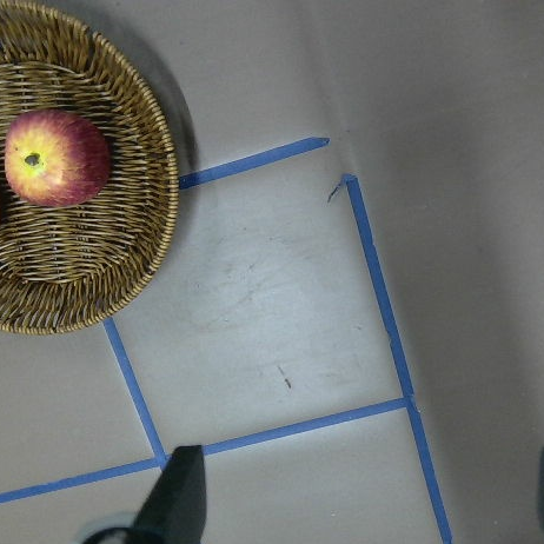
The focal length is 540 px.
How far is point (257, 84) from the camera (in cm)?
42.3
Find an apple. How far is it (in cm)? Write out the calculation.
Pixel: (57, 158)
Edge pixels: (57, 110), (57, 206)
Span in pixels = 206 - 110 = 96 px
Actual span ≈ 6.8 cm
Distance = focal length · actual span / span in pixels = 540 · 6.8 / 96 = 38.2 cm
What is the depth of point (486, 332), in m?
0.46
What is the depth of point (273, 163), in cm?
43.6
